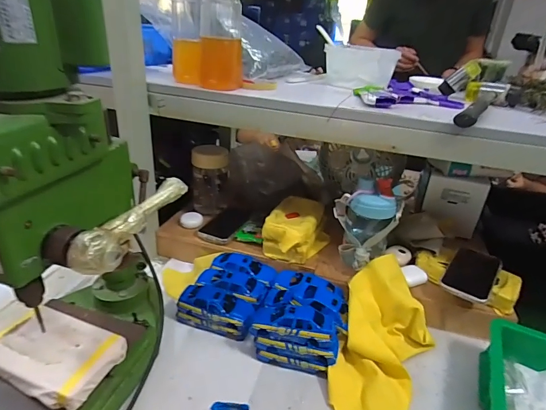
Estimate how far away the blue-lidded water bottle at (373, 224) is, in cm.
67.7
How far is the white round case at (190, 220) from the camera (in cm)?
79.6
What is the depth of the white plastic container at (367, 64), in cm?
76.8
